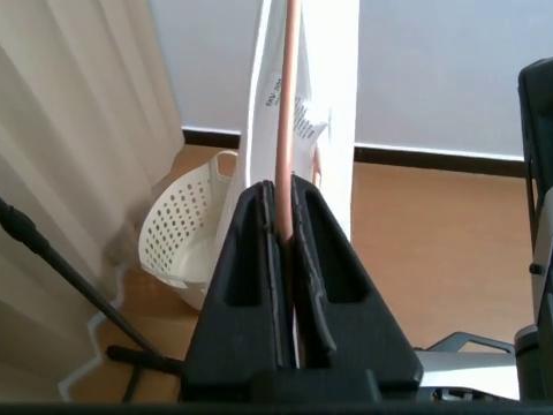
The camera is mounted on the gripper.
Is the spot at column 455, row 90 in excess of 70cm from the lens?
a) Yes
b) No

a

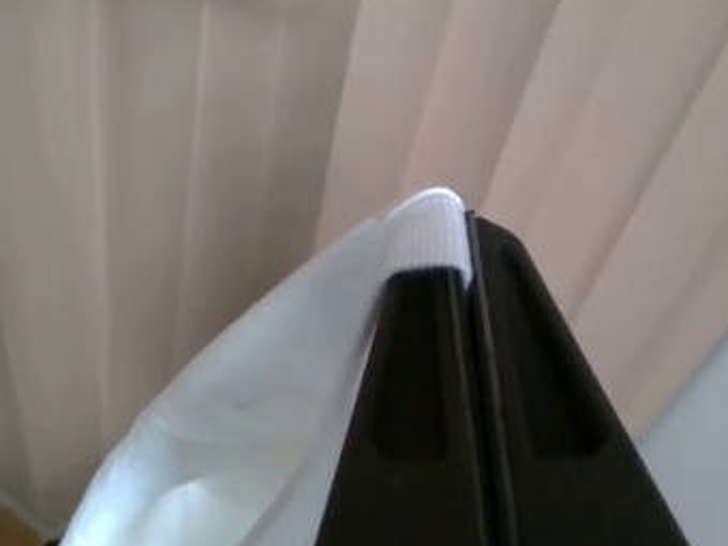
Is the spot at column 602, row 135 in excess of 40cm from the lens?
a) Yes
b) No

a

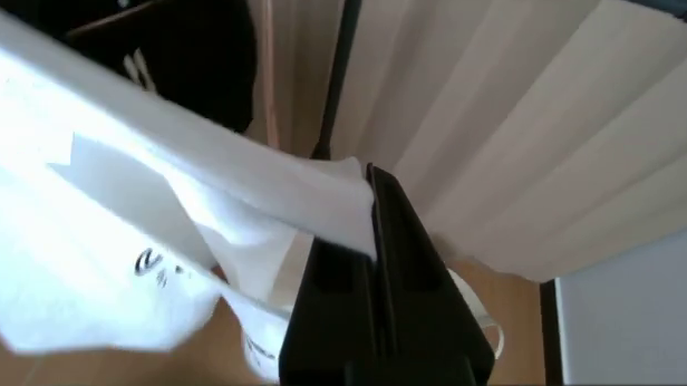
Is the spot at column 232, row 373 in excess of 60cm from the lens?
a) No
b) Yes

b

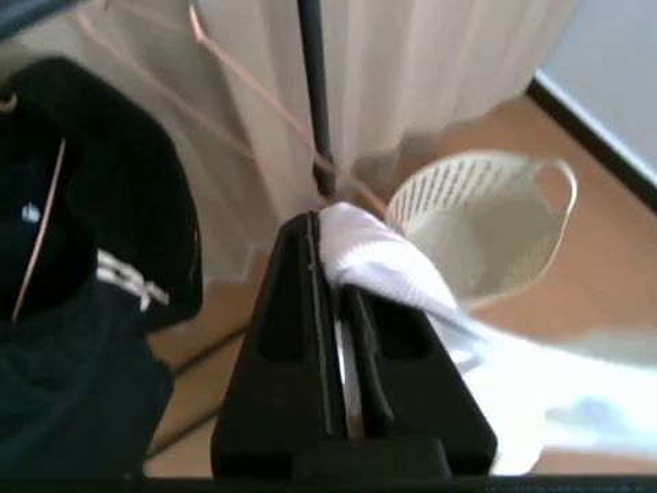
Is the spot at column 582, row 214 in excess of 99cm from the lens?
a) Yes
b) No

a

